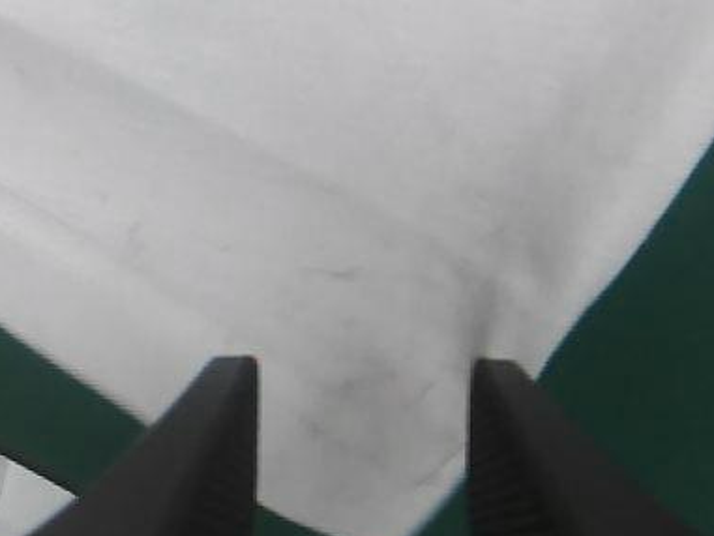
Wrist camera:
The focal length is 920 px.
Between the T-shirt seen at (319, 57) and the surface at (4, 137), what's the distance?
About 6.4 centimetres apart.
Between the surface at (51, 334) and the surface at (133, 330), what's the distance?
About 1.9 centimetres apart.
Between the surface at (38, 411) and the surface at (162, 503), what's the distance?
About 11.5 centimetres apart.
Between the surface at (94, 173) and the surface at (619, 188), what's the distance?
About 9.1 centimetres apart.
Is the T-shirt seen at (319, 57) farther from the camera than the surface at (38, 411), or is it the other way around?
The surface at (38, 411) lies farther out.
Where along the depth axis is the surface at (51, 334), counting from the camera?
Close to 18.2 centimetres.
